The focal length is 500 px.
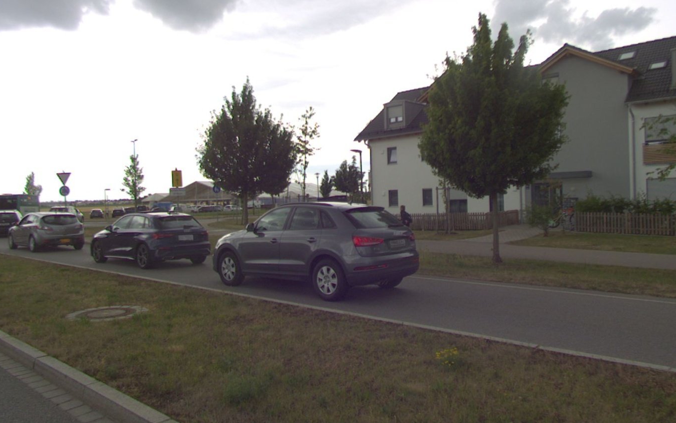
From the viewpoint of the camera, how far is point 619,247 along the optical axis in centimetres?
1734

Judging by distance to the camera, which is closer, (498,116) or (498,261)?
(498,116)

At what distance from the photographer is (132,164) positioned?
37.2 metres

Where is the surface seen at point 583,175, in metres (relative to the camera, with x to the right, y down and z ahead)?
(12.43, -1.81, 25.40)

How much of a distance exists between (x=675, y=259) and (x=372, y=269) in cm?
1158

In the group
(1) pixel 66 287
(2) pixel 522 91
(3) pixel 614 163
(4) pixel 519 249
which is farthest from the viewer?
(3) pixel 614 163

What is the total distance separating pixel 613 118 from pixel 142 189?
3105cm

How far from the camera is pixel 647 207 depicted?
20861 mm

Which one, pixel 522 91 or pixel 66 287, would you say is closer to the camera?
pixel 66 287

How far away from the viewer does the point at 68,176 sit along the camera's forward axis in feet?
94.4

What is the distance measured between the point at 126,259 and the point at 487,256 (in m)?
11.2

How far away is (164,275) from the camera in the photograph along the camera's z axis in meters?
11.4

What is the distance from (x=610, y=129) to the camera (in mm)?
25210

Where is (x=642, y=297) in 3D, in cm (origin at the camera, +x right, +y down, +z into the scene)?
(467, 128, 773)

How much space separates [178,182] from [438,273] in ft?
39.6

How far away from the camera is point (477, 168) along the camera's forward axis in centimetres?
1331

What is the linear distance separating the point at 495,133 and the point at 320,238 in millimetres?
6799

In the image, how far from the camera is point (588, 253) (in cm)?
1623

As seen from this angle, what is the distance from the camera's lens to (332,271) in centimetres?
769

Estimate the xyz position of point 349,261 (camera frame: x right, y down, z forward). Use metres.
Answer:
(0.17, 0.74, 7.60)

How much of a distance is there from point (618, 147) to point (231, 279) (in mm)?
22737

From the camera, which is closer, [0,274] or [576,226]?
[0,274]

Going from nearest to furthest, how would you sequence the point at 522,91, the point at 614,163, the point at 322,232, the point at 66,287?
the point at 322,232 < the point at 66,287 < the point at 522,91 < the point at 614,163
